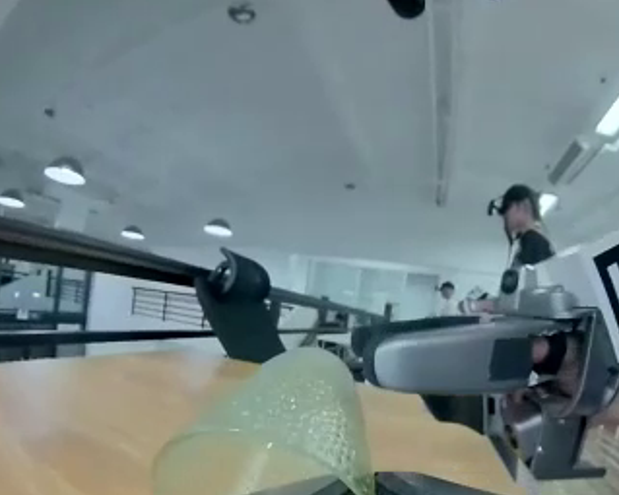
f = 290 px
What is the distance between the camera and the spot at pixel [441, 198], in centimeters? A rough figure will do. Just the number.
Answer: 505
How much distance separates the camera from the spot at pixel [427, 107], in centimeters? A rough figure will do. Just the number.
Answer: 328
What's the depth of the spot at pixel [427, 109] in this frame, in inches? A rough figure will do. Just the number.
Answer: 130
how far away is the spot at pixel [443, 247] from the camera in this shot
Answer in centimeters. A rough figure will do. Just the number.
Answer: 539
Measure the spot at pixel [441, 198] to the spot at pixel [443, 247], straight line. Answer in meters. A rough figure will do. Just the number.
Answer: 0.97
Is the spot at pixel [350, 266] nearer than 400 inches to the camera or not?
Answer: Yes
